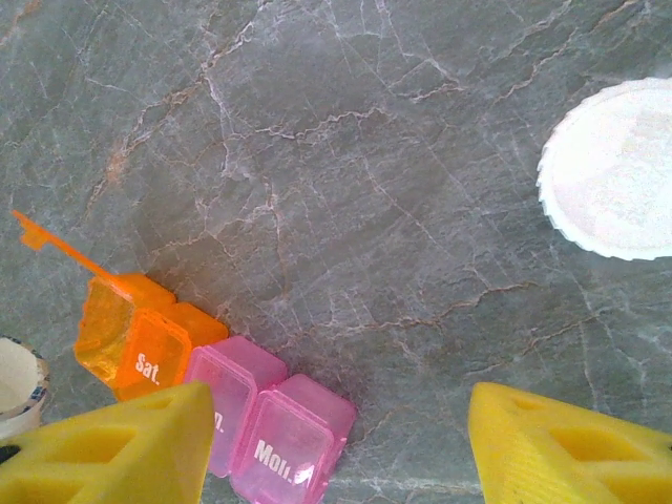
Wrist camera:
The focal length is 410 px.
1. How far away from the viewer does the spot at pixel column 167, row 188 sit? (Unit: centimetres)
Looks like 17.0 centimetres.
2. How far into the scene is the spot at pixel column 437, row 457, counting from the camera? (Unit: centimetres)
Maybe 12.9 centimetres.
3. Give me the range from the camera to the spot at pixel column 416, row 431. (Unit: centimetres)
That's 13.1 centimetres.
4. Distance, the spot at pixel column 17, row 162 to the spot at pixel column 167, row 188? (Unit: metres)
Just about 0.107 metres.
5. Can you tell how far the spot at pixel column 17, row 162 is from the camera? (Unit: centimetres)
Around 21.2 centimetres.
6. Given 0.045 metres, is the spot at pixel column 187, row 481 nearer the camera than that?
no
